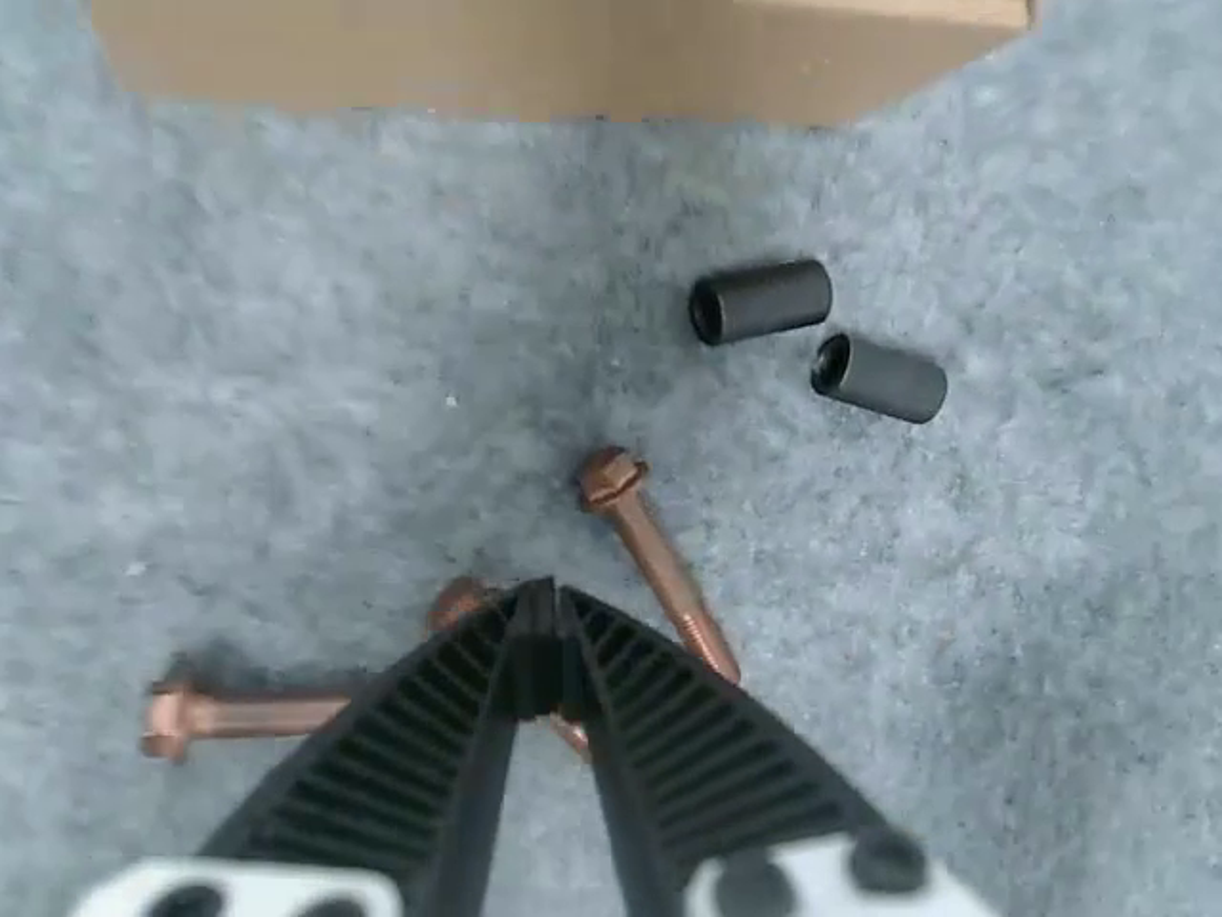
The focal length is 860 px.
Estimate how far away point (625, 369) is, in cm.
22.9
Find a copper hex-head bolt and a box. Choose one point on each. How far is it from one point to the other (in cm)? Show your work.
Copper hex-head bolt: at (613, 476), depth: about 21.2 cm
Box: at (787, 62), depth: about 19.5 cm
Difference across the image: about 10.1 cm
Depth difference = 21.2 - 19.5 = 1.7 cm
Distance = sqrt(difference across the image^2 + depth difference^2) = sqrt(10.1^2 + 1.7^2) = 10.2 cm
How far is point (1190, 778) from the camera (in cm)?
30.8
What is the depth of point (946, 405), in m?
0.266
